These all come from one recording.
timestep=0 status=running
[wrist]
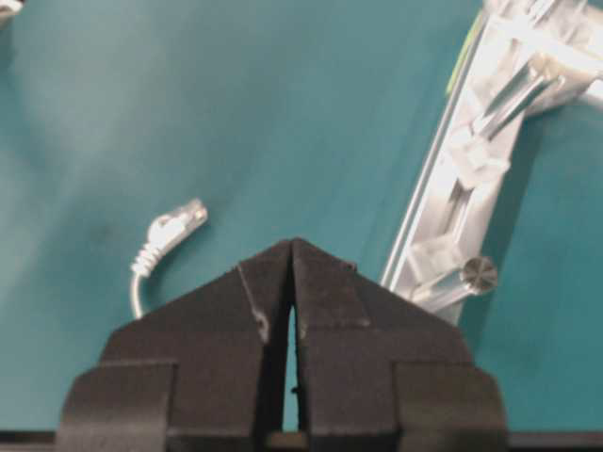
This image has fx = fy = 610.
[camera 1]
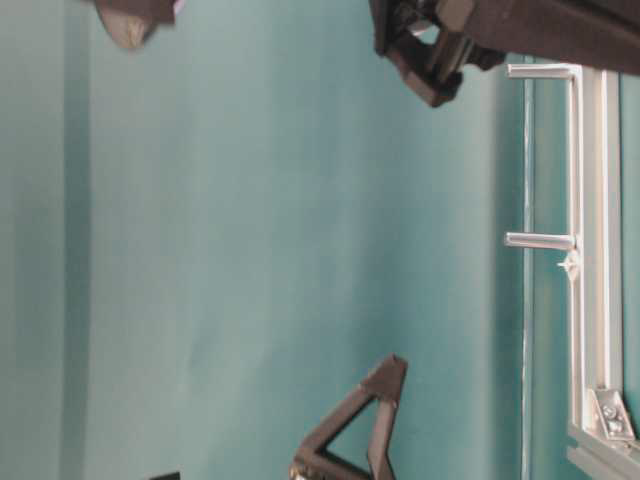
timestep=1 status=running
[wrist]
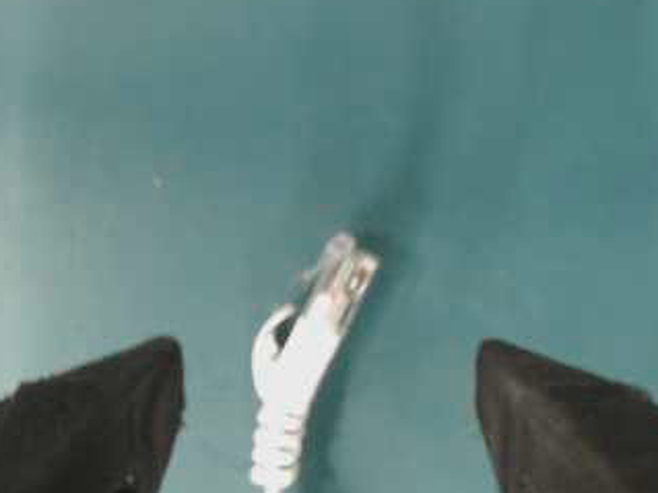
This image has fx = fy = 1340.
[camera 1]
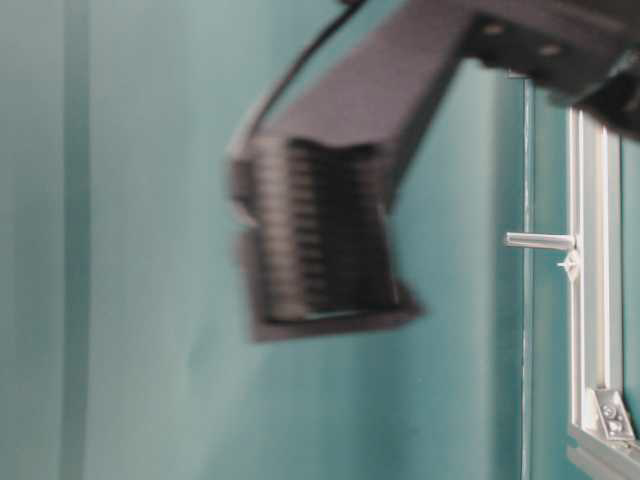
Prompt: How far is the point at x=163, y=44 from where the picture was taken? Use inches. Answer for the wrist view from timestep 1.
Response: 8.3 inches

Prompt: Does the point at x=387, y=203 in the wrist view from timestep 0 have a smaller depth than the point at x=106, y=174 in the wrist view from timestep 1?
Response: No

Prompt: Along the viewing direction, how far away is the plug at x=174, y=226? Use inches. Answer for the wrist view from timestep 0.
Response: 10.1 inches

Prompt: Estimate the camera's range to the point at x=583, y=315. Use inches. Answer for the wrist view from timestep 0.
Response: 10.8 inches

